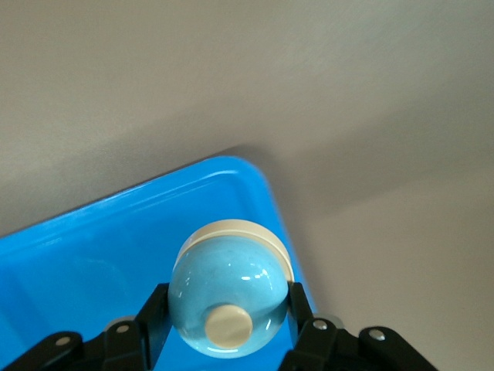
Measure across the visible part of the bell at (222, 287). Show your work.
True span ≈ 5.4 cm
Edges: (172, 276), (286, 301)
Span in pixels = √((286 − 172)² + (301 − 276)²) = 117 px
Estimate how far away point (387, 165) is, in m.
0.27
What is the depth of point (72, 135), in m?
0.26
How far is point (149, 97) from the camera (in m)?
0.25
